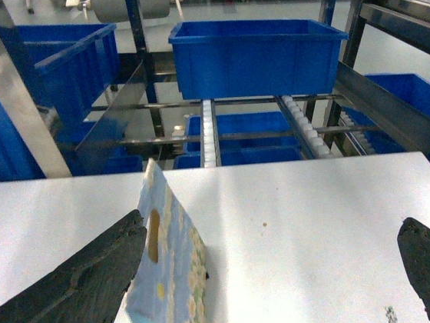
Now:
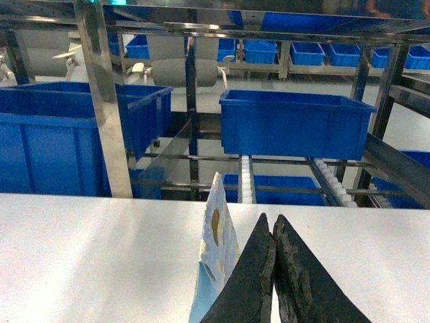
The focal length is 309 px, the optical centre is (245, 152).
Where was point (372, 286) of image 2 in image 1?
[347, 252]
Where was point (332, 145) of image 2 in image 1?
[301, 80]
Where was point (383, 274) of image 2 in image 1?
[358, 236]
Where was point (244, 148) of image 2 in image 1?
[204, 91]
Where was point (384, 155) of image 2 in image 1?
[355, 86]
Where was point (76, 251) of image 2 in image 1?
[6, 254]
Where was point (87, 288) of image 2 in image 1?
hidden
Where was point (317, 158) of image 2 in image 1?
[285, 95]
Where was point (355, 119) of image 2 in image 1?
[324, 49]
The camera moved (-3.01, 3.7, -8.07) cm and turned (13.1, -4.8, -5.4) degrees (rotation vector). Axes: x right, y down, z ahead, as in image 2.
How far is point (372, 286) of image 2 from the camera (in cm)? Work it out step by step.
Match in image 1: (347, 252)
Lens distortion: small
Without the rotation = (347, 252) rotated by (-13.1, 4.8, 5.4) degrees = (375, 355)
Shift in y = 355 - 286 = 69 px
Pixels from centre = 355 - 152 = 203 px
Depth = (focal length × move down - pixels from centre × move ahead) / shift = (309 × 3.7 - 203 × (-8.07)) / 69 = (1143.3 - (-1638.21)) / 69 = 2781.51 / 69 = 40.3 cm
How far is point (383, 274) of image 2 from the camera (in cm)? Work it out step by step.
Match in image 1: (358, 236)
Lens distortion: small
Without the rotation = (358, 236) rotated by (-13.1, 4.8, 5.4) degrees = (389, 337)
Shift in y = 337 - 274 = 63 px
Pixels from centre = 337 - 152 = 185 px
Depth = (focal length × move down - pixels from centre × move ahead) / shift = (309 × 3.7 - 185 × (-8.07)) / 63 = (1143.3 - (-1492.95)) / 63 = 2636.25 / 63 = 41.8 cm
